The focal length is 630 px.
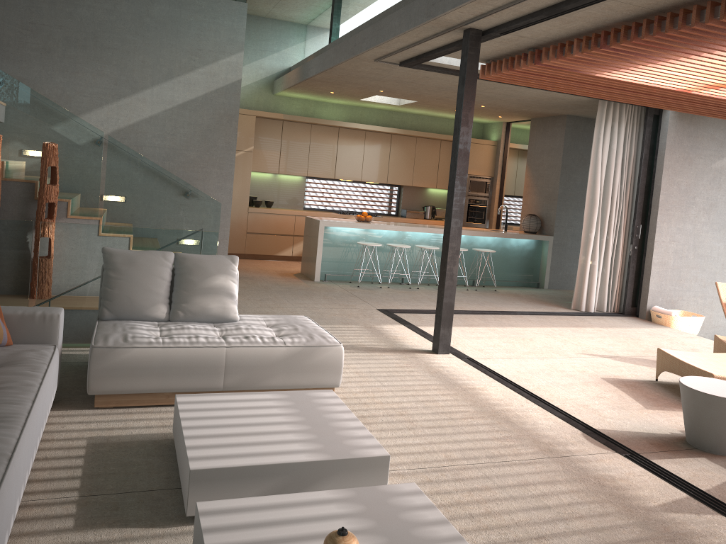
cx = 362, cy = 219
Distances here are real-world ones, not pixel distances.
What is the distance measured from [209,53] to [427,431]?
246 inches

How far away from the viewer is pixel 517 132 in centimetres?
1325

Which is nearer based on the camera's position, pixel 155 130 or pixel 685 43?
pixel 685 43

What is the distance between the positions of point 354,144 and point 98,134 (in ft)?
18.2

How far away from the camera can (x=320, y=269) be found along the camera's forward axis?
919cm

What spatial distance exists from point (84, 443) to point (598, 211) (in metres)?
7.27

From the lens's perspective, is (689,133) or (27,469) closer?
(27,469)

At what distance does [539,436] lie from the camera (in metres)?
3.95

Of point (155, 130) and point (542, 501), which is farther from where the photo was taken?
point (155, 130)

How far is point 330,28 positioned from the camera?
9.61 m

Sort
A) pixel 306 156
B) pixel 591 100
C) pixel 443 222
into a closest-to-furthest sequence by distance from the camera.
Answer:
pixel 591 100 < pixel 306 156 < pixel 443 222

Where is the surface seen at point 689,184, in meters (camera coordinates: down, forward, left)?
(-0.48, 8.68, -4.52)

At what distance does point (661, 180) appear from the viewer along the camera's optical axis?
8498 millimetres

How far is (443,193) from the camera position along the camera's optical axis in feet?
41.9

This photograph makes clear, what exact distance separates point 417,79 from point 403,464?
6.01 m

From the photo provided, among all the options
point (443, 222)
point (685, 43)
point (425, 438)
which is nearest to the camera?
point (425, 438)

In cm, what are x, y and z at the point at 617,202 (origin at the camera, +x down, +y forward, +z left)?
(-23, 874, -354)

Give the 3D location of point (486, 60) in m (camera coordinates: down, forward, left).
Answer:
(-1.74, 6.84, -1.35)

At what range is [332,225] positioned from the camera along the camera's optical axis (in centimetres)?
920

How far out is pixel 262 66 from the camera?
11.3 meters

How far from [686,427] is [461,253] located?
5698mm

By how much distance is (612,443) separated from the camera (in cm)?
398

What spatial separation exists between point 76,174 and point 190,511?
5.08m
